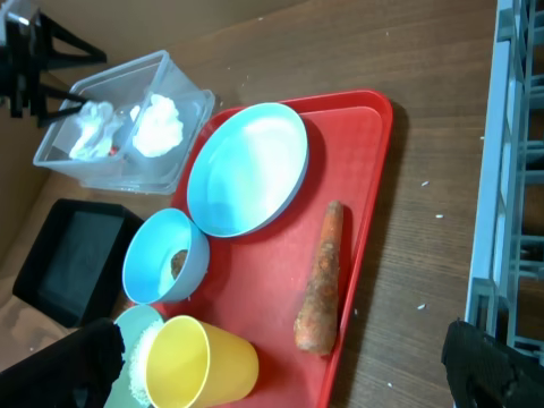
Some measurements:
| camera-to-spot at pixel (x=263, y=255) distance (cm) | 40.6 |
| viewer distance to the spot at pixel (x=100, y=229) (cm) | 63.1 |
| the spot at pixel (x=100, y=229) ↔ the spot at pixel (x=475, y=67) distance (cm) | 59.2 |
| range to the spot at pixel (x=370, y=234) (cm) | 34.6 |
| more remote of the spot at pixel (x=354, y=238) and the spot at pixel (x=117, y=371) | spot at pixel (x=354, y=238) |
